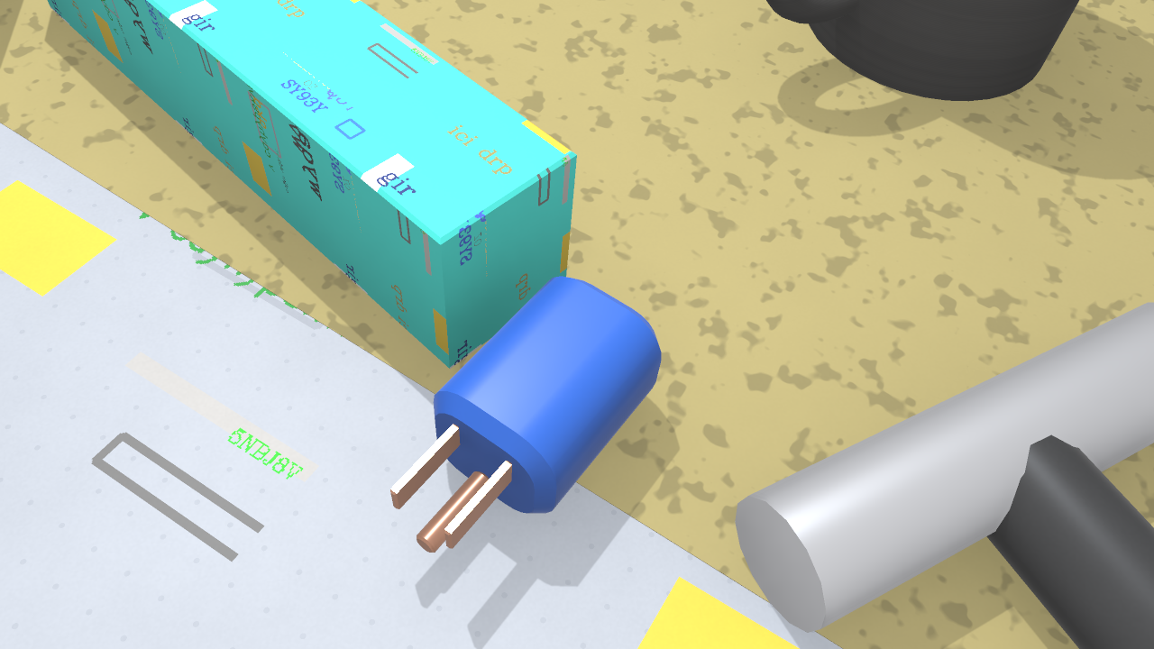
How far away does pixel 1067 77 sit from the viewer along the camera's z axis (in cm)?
29.1

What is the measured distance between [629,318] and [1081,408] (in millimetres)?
90

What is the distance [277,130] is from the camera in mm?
201

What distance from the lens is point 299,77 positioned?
200 millimetres

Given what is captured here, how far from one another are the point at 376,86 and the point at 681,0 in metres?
0.139

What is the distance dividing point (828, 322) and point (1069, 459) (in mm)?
64

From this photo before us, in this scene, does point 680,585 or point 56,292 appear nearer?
point 680,585

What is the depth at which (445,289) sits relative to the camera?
186 millimetres

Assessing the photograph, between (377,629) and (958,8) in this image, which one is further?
(958,8)

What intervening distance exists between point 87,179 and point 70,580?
110mm

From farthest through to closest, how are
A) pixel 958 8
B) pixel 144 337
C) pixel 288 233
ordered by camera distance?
pixel 958 8 → pixel 288 233 → pixel 144 337

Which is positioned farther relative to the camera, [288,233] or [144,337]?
[288,233]

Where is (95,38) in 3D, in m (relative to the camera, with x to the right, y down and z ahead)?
(-0.136, -0.081, 0.261)

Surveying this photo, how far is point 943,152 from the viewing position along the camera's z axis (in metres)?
0.265

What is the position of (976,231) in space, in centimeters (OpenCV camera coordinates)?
(10.7, -2.5, 24.6)

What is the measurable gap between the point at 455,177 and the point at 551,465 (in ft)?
0.199

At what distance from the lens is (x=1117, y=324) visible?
200 mm

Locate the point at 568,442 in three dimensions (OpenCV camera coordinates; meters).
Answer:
(-0.002, 0.022, 0.172)

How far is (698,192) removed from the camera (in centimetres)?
24.8

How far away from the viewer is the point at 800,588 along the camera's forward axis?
0.166 m

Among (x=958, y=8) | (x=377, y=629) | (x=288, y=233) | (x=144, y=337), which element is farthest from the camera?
(x=958, y=8)

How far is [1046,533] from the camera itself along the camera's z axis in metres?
0.170

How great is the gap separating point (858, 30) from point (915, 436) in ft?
0.491
